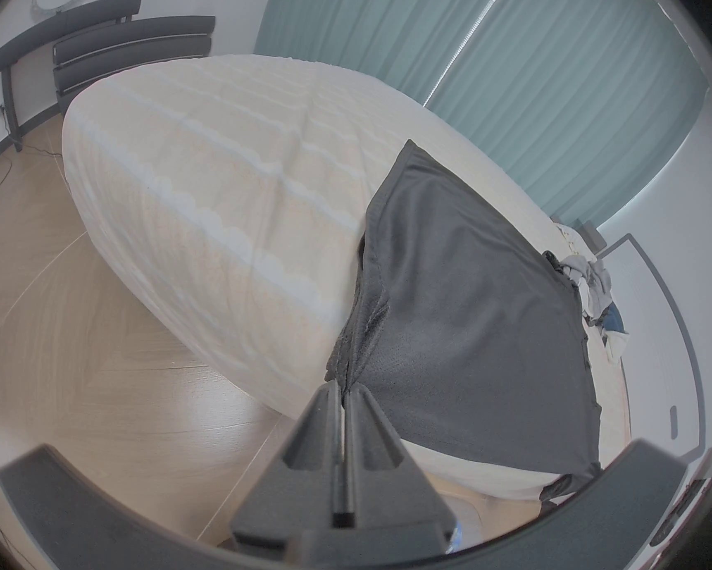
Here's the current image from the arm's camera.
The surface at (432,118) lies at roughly 28.1 in from the camera.
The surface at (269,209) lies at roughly 5.6 in from the camera.
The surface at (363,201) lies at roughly 7.6 in from the camera.
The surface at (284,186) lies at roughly 6.2 in from the camera.
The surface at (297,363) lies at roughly 5.3 in from the camera.
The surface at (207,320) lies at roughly 5.8 in from the camera.
